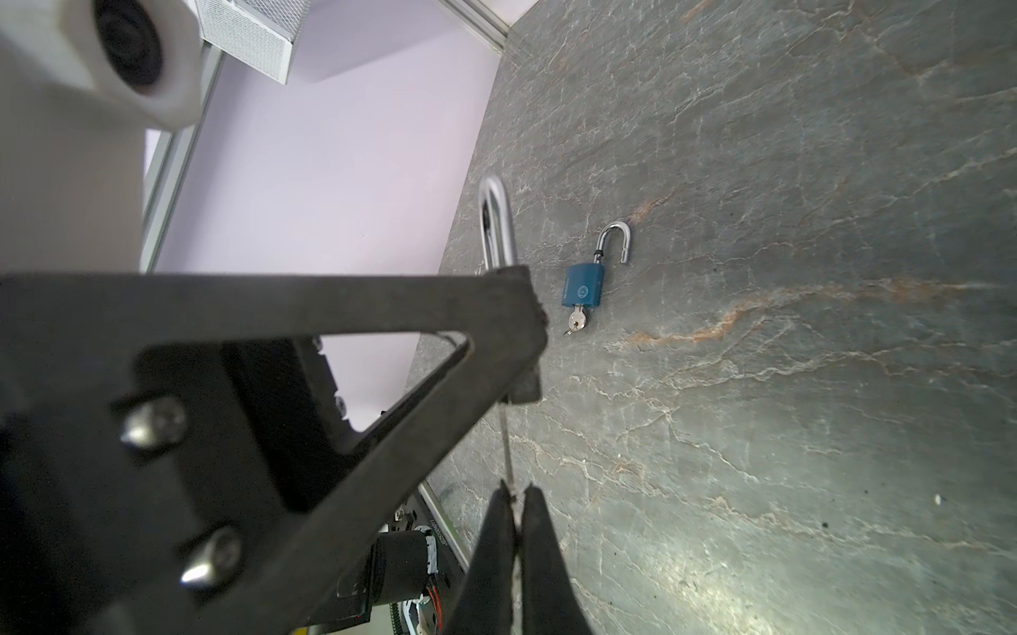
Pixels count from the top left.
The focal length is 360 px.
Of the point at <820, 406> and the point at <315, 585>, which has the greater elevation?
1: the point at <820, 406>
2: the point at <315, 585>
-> 2
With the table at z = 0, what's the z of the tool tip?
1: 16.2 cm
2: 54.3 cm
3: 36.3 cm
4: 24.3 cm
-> 1
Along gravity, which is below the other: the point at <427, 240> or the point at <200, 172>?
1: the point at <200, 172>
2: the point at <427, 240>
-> 2
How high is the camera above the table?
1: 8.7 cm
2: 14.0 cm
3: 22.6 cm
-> 3
